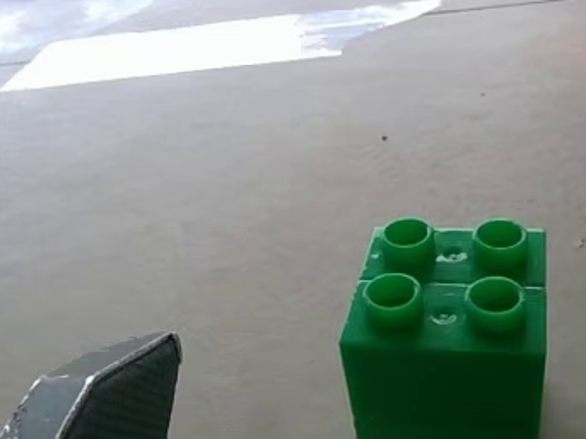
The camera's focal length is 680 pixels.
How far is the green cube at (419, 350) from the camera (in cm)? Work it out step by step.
Physical size ≈ 3.3 cm
Opposite edges: (340, 344), (546, 361)
Size in the image = √((546 - 340)² + (361 - 344)²) = 207 px
Depth = focal length × physical size / size in the image = 680 × 3.3 / 207 = 10.8 cm
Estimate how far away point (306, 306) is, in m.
0.177
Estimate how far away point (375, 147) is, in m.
0.233
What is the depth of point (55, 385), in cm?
7.4
